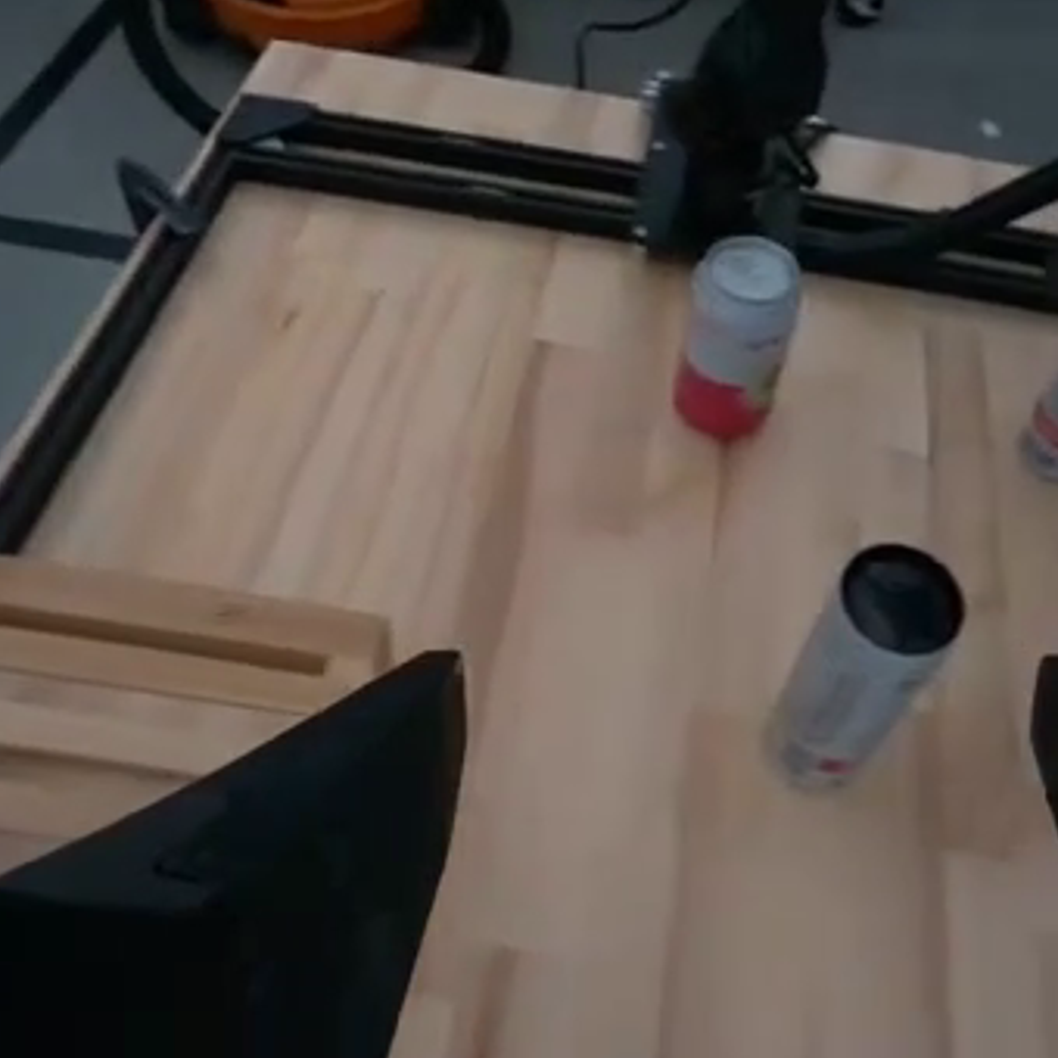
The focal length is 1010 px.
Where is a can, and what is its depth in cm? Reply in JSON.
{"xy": [891, 620], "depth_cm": 42.4}
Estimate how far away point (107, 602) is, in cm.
36.9
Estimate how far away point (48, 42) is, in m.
2.225
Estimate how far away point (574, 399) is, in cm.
67.5
